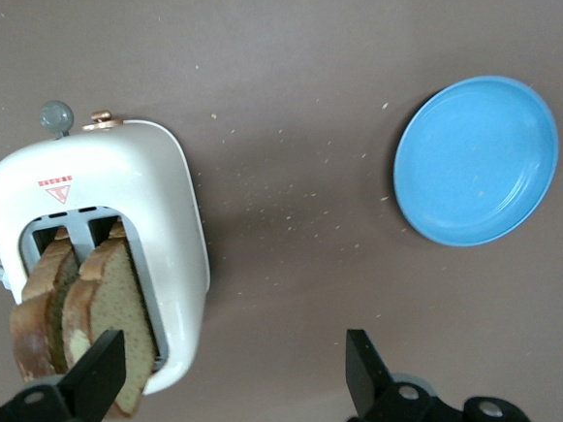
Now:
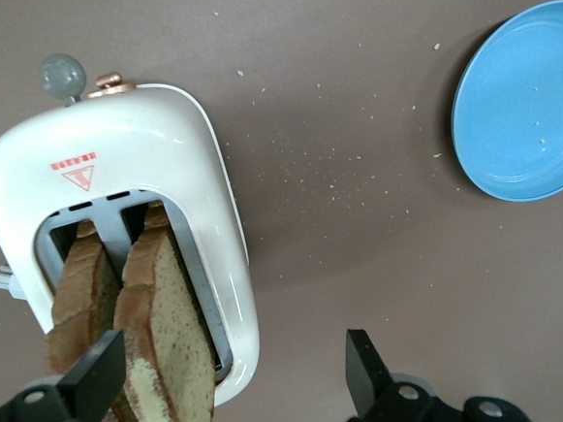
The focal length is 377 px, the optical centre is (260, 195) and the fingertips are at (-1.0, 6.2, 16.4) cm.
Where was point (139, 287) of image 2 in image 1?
[89, 279]
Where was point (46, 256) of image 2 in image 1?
[28, 251]
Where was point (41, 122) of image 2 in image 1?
[35, 150]
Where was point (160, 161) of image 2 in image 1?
[120, 186]
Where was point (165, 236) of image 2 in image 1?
[121, 244]
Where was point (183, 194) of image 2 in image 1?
[137, 213]
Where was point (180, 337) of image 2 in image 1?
[119, 323]
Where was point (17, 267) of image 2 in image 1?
[4, 258]
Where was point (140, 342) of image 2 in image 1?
[81, 318]
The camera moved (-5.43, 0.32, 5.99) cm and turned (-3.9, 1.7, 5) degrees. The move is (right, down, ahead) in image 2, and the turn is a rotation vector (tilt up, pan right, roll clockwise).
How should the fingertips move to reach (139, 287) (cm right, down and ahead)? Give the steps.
In image 1: (89, 279)
Lens distortion: small
With the camera's turn undone = (89, 279) rotated by (3.9, -1.7, -5) degrees = (85, 268)
Disparity in x = 85 - 139 = -54 px
Pixels from centre = 85 - 260 = -175 px
Depth = (focal length * move right - pixels from centre * move ahead) / disparity = (377 * (-5.43) - (-175) * 5.99) / (-54) = (-2047.11 - (-1048.25)) / (-54) = -998.86 / (-54) = 18.5 cm
Right of the camera = (x - centre x) * depth / focal length = (139 - 260) * 18.5 / 377 = -5.9 cm
Down from the camera = (y - centre y) * depth / focal length = (287 - 195) * 18.5 / 377 = 4.5 cm
Offset = (right, down, depth) - fingertips = (-5.9, 4.5, 18.5) - (-1.0, 6.2, 16.4) = (-4.9, -1.7, 2.1) cm
Between the fingers? no
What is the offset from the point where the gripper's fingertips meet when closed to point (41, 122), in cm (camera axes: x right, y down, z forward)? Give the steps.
In image 1: (35, 150)
Lens distortion: small
With the camera's turn undone = (35, 150) rotated by (3.9, -1.7, -5) degrees = (13, 144)
Disparity in x = 13 - 41 = -28 px
Pixels from centre = 13 - 260 = -247 px
Depth = (focal length * move right - pixels from centre * move ahead) / disparity = (377 * (-5.43) - (-247) * 5.99) / (-28) = (-2047.11 - (-1479.53)) / (-28) = -567.58 / (-28) = 20.3 cm
Right of the camera ≈ -11.9 cm
Down from the camera ≈ -4.0 cm
Offset = (right, down, depth) - fingertips = (-11.9, -4.0, 20.3) - (-1.0, 6.2, 16.4) = (-10.9, -10.2, 3.9) cm
Between the fingers? no
